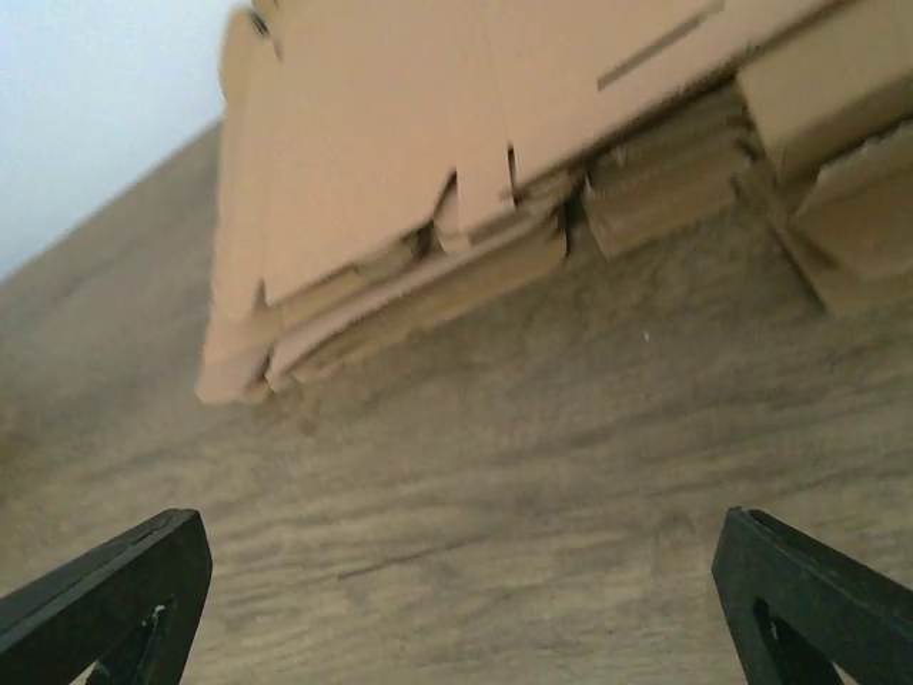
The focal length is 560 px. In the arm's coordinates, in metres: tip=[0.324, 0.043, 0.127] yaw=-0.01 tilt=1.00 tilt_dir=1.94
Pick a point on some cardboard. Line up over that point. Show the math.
Cardboard: pixel (825, 89)
Spot straight below the gripper: (636, 580)
Error right in the image ≈ 0.090 m
Error up in the image ≈ 0.140 m
Image right, in the arm's axes = (cos(yaw), sin(yaw)) = (cos(-0.01), sin(-0.01)) = (1.000, -0.010)
Image up, in the arm's axes = (-sin(yaw), cos(yaw)) = (0.010, 1.000)
Move = error right · image right + error up · image up = 0.090 · (1.000, -0.010) + 0.140 · (0.010, 1.000) = (0.091, 0.139) m
Target = tip + move = (0.324, 0.043) + (0.091, 0.139) = (0.415, 0.182) m
Length of the move = √(0.091² + 0.139²) = 0.166 m
Lined up to begin with (within 0.02 m)? 0.166 ≥ 0.02, so no
